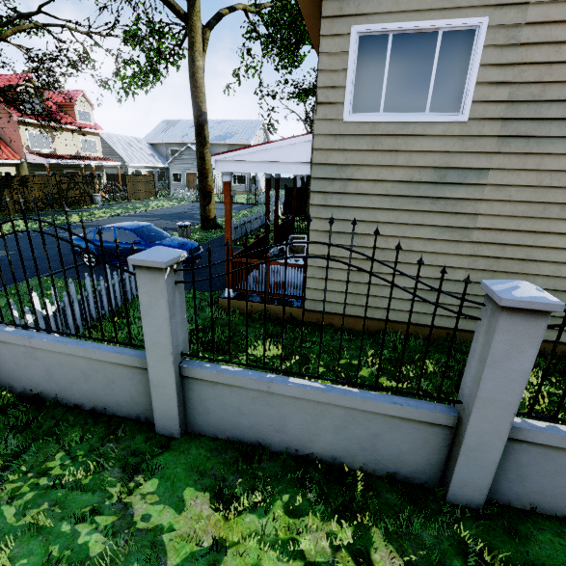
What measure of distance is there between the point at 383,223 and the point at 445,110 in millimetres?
2050

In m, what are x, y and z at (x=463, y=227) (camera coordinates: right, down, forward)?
(3.25, -1.01, 5.58)

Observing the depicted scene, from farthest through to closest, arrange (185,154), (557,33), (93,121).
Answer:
1. (185,154)
2. (93,121)
3. (557,33)

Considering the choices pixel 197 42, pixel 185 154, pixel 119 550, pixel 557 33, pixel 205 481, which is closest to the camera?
pixel 119 550

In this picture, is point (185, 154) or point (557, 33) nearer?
point (557, 33)

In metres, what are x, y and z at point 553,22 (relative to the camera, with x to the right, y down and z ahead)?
(3.91, -3.77, 4.43)

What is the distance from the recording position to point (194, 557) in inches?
107

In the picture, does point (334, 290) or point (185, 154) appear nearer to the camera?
point (334, 290)

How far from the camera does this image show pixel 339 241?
6144 mm

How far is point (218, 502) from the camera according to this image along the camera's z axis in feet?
10.4

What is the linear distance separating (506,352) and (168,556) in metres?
3.39

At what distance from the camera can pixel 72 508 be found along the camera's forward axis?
3072mm

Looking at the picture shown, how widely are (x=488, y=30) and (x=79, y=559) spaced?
809cm

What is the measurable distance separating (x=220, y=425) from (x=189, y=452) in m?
0.45

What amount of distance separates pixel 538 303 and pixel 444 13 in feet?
15.9

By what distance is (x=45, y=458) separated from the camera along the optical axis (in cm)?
358

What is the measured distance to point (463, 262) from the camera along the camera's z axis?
5.77 m

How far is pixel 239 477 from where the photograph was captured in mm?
3427

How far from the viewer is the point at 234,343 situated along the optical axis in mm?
6028

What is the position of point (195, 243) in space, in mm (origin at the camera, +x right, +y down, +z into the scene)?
(-3096, -1403, 10800)

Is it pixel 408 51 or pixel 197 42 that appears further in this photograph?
pixel 197 42

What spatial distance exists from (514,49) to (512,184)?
1980 millimetres

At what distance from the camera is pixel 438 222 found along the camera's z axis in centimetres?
564
